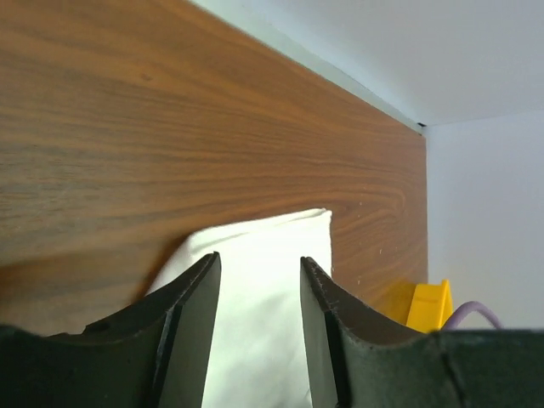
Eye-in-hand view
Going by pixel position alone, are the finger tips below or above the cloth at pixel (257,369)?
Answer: above
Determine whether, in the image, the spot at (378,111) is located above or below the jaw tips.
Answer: above
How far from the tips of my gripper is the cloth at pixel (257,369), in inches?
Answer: 6.6 inches
